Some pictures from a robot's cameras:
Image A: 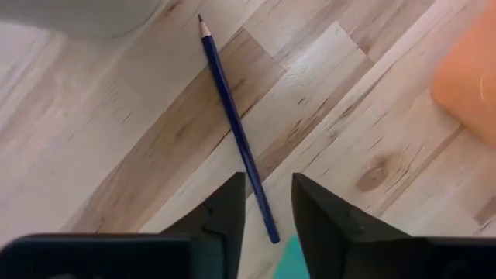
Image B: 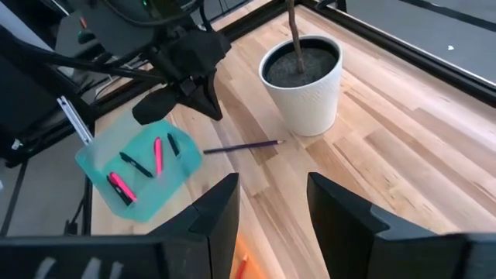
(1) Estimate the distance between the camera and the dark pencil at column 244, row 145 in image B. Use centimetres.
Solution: 50.9 cm
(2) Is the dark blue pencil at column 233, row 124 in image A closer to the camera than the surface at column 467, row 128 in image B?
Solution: Yes
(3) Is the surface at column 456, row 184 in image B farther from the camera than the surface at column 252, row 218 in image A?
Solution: Yes
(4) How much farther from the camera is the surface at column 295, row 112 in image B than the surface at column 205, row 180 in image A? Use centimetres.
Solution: 22.6 cm
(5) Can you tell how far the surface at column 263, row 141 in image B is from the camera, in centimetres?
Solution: 50.3 cm
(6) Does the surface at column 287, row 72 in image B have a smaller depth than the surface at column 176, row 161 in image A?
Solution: No
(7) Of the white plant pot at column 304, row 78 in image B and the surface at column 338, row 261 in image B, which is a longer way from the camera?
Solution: The white plant pot at column 304, row 78 in image B
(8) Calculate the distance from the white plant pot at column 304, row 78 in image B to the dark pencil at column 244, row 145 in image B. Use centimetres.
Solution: 18.4 cm
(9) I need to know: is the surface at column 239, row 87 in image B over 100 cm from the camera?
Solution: No
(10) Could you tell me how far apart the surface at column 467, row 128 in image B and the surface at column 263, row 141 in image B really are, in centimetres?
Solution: 33.3 cm
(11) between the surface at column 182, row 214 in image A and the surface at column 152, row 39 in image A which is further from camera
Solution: The surface at column 182, row 214 in image A
